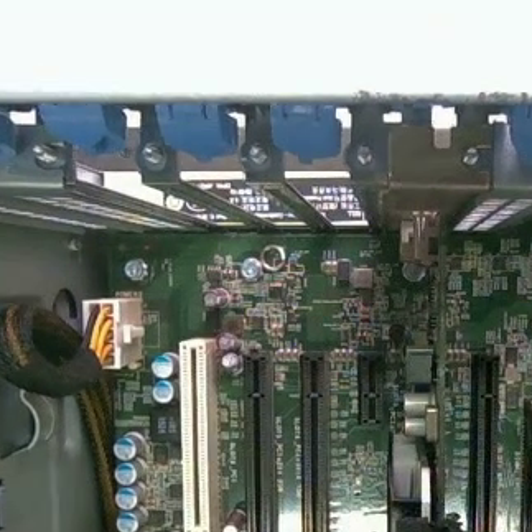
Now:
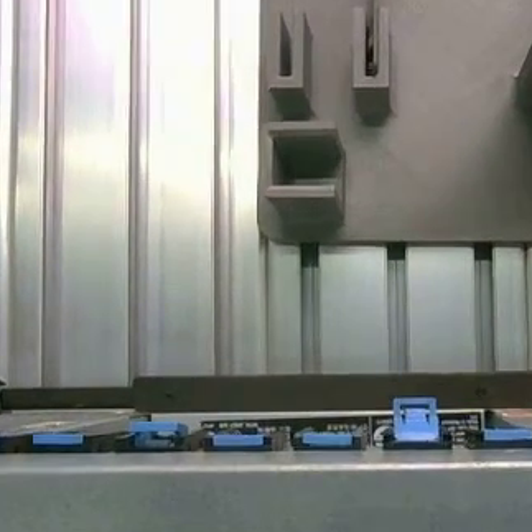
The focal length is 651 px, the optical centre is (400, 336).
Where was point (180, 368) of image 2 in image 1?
hidden
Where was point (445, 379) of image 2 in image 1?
hidden
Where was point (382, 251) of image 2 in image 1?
out of view
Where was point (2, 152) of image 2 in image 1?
out of view
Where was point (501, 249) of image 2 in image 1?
out of view
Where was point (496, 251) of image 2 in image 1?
out of view
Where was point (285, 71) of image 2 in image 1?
out of view
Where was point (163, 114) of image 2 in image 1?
out of view
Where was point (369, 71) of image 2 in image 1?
out of view
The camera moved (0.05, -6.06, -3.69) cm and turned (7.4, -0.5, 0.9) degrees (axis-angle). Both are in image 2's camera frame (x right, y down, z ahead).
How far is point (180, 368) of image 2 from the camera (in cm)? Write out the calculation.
In image 1: hidden, so can't triangulate
Estimated depth ≈ 29.2 cm
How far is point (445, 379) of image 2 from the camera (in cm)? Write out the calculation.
In image 1: hidden, so can't triangulate
Estimated depth ≈ 27.9 cm
